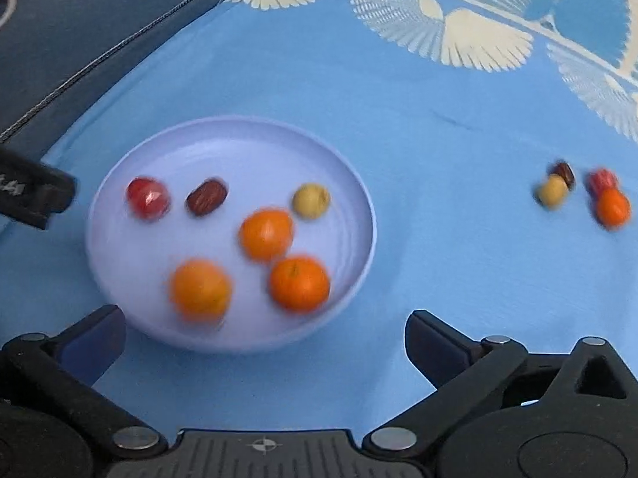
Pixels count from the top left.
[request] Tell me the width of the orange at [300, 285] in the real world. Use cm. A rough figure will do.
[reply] 4
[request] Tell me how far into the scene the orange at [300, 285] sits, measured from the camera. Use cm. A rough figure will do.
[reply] 26
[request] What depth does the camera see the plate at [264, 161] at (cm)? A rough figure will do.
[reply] 35
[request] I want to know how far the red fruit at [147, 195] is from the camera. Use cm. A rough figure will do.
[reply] 31
